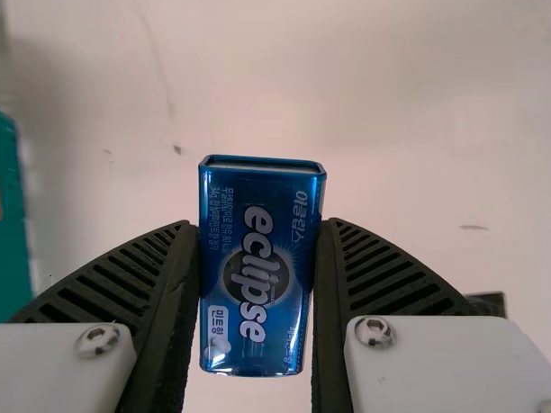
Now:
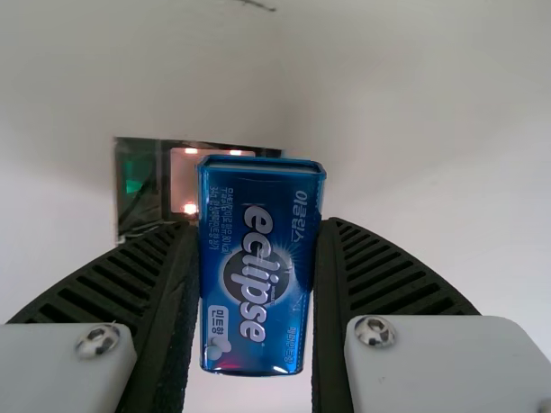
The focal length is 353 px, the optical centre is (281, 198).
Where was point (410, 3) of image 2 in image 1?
[547, 222]
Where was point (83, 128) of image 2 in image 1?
hidden
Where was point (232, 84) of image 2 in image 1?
[477, 274]
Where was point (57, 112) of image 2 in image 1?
hidden
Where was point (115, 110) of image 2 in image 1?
hidden
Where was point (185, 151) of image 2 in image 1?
hidden
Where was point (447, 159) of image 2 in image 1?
out of view
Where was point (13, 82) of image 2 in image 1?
hidden
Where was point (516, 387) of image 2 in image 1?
on the gripper
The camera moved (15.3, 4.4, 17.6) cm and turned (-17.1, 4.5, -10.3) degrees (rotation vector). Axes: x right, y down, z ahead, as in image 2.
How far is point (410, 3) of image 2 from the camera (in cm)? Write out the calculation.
In image 1: (547, 222)
Lens distortion: small
Without the rotation = (547, 222) rotated by (17.1, -4.5, 10.3) degrees = (508, 161)
Shift in y = 161 - 3 = 158 px
Pixels from centre = 161 - 198 = -37 px
Depth = (focal length * move down - pixels from centre * move ahead) / shift = (353 * 4.4 - (-37) * 17.6) / 158 = (1553.2 - (-651.2)) / 158 = 2204.4 / 158 = 14.0 cm
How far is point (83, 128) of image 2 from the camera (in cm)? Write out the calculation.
In image 1: hidden, so can't triangulate
Depth by eye ≈ 13.5 cm
